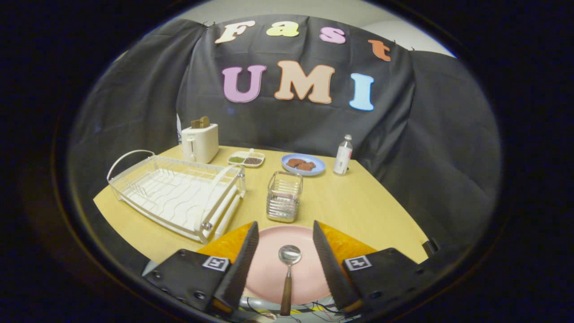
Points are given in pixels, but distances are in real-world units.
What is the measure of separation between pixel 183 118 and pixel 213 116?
29.5cm

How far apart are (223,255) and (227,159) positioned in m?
0.657

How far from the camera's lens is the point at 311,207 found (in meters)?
0.426

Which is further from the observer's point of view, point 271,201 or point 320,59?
point 320,59

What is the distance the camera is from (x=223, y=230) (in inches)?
11.55

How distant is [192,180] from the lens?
1.407 feet

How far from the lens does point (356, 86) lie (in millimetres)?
752

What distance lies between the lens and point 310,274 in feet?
0.662

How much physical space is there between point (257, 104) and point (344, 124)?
0.582 metres

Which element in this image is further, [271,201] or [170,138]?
[170,138]

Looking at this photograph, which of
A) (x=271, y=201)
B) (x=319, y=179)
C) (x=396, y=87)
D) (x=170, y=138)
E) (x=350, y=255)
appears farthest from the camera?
(x=170, y=138)

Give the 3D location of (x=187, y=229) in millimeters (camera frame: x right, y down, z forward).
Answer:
(-193, 134, 202)

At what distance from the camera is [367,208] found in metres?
0.424

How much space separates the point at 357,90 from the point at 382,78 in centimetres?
26.9

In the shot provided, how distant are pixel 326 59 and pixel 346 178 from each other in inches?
33.91

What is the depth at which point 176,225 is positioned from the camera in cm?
20.9

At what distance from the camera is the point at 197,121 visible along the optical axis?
55.8 centimetres

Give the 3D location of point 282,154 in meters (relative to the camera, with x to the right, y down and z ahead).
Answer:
(-0.039, -0.080, 0.784)

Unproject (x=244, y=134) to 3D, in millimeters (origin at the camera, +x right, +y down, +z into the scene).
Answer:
(-305, -258, 942)

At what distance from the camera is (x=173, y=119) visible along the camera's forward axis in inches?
32.01

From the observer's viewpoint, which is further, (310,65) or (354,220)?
(310,65)

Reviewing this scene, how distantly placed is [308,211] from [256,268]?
0.240 m

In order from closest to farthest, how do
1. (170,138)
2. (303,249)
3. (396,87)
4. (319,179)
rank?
(303,249) → (319,179) → (396,87) → (170,138)
